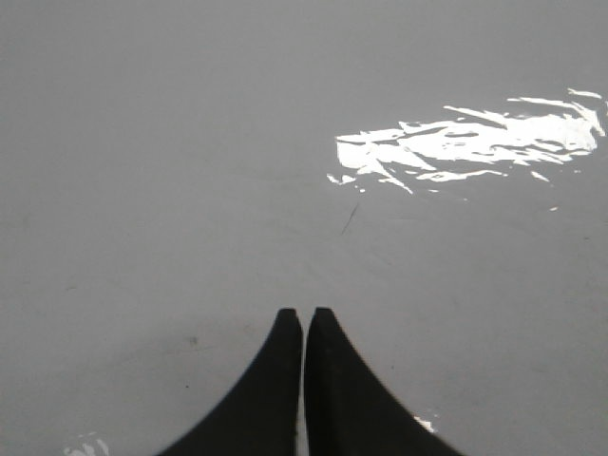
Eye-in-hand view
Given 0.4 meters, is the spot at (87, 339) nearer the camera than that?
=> yes
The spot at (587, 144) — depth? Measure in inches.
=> 8.8 inches.
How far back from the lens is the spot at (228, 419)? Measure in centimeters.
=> Close to 6.9 centimeters.
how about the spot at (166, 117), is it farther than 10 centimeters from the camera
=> yes
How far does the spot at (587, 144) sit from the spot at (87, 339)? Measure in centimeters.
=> My estimate is 24.3 centimeters.
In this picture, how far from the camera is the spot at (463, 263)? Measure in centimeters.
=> Depth: 20.7 centimeters.
